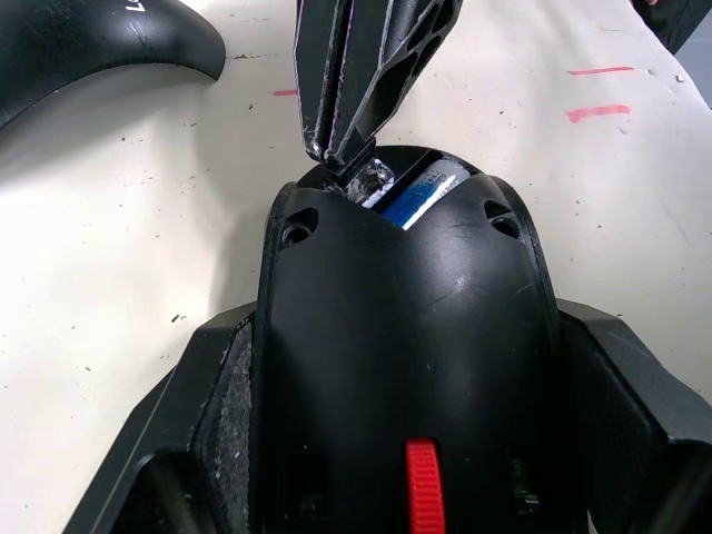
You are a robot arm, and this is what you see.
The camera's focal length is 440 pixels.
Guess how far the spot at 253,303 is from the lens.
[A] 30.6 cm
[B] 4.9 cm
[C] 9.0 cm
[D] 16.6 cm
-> C
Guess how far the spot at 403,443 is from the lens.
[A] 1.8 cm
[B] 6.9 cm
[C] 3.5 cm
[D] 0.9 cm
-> B
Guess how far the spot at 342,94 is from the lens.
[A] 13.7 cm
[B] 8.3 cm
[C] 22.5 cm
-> B
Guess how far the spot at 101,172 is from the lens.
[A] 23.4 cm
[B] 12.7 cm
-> B
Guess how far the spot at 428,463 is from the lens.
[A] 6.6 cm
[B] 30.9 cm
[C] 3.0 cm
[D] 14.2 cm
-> A
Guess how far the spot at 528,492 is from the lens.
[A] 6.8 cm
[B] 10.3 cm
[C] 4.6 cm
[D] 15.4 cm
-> A
